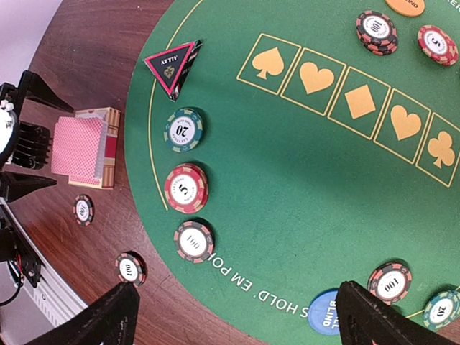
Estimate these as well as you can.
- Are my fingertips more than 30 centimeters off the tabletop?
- nope
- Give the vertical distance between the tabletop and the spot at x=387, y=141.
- around 0.0 centimeters
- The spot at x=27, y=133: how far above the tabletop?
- around 12.2 centimeters
